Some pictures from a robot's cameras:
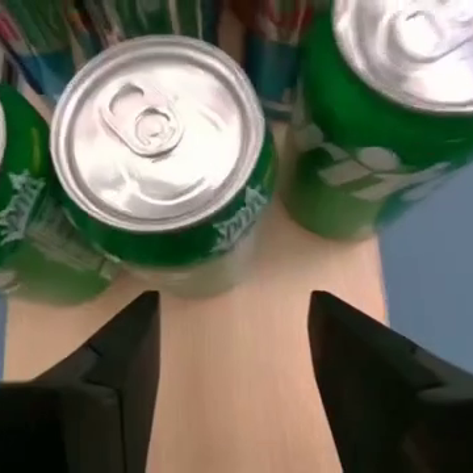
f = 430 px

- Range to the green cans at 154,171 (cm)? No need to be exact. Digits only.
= 11
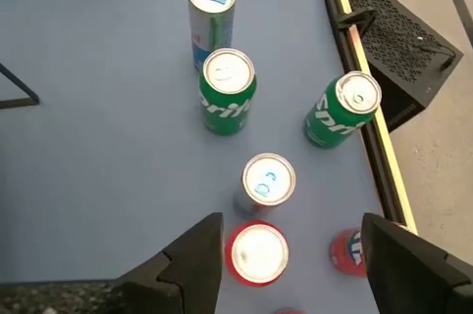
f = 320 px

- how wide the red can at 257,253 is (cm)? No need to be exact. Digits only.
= 6
